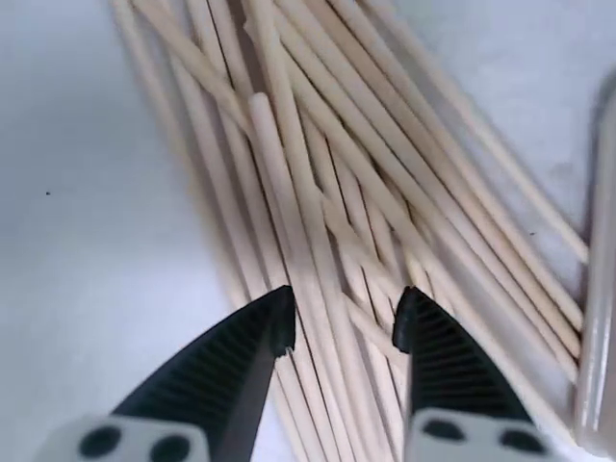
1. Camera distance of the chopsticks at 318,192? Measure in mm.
~137 millimetres
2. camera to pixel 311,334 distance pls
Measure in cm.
~14.6 centimetres
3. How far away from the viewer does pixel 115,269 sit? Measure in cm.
~13.4 centimetres
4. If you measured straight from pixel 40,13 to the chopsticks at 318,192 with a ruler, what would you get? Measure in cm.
~9.1 centimetres
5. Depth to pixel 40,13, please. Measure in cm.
~11.7 centimetres
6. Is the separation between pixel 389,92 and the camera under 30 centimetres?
yes
